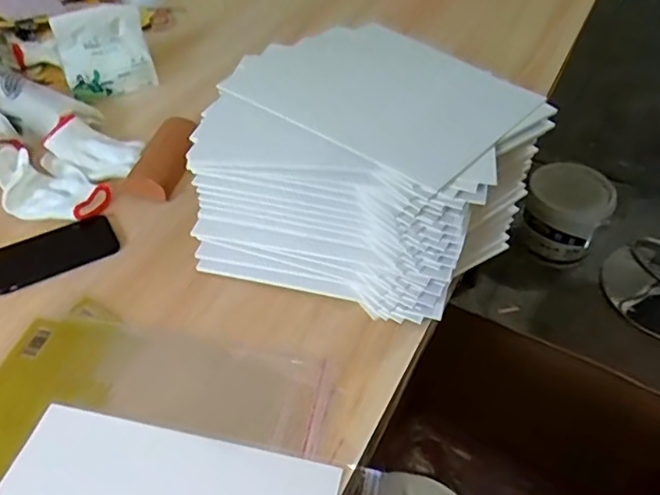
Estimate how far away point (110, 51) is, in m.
0.923
